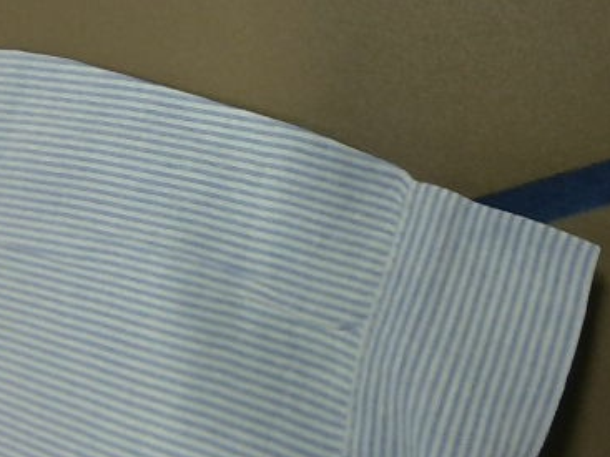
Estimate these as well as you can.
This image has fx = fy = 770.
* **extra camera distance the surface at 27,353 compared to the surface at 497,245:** 5 cm
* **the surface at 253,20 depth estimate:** 21 cm
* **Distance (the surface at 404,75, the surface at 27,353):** 13 cm
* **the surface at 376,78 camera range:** 19 cm
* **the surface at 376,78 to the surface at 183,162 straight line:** 6 cm
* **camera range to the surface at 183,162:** 21 cm
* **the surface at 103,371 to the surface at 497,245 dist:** 11 cm
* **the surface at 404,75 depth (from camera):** 19 cm
